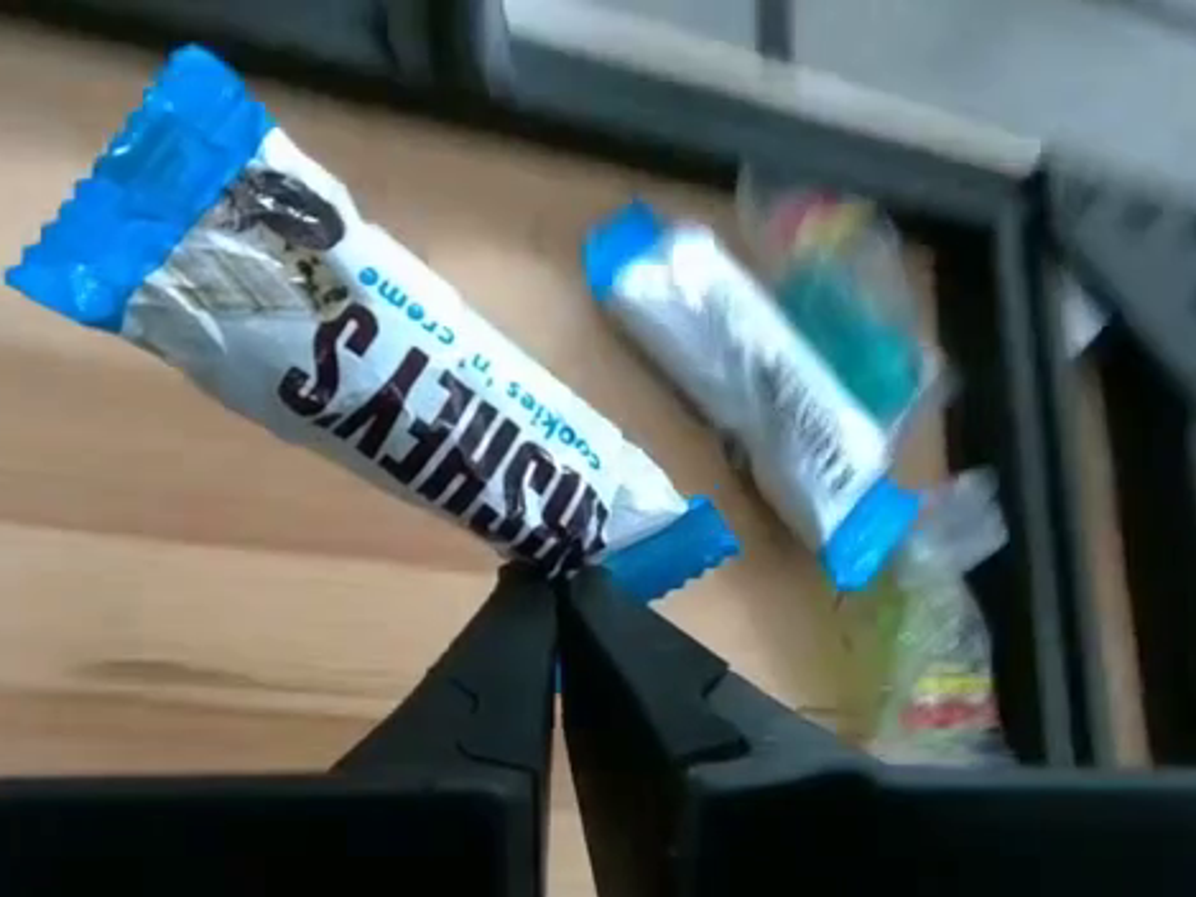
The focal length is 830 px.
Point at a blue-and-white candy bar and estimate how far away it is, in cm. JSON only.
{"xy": [368, 370], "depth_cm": 9.2}
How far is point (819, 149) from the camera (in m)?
0.194
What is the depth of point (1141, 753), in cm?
19.2
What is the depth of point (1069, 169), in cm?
20.7
